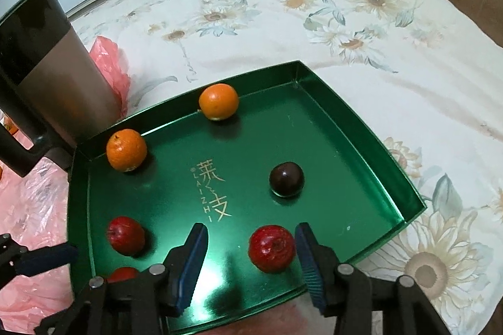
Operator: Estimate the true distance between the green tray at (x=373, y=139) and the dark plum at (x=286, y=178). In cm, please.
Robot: Roughly 9.3 cm
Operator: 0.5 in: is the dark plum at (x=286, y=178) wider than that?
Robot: Yes
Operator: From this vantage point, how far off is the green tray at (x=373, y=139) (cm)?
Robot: Roughly 17.6 cm
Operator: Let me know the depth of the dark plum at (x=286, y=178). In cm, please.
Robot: Roughly 16.6 cm
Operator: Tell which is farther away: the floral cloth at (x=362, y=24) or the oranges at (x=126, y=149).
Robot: The floral cloth
